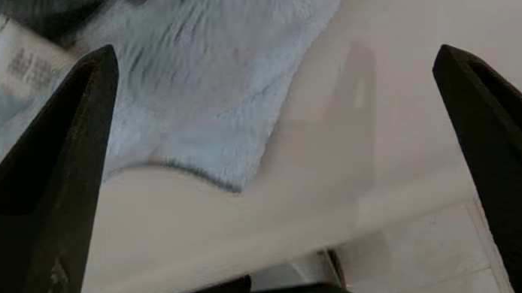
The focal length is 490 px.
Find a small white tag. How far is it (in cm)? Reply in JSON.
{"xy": [22, 64], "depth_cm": 16.2}
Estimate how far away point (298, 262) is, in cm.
21.3
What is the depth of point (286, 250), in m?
0.209
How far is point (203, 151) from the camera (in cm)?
19.1
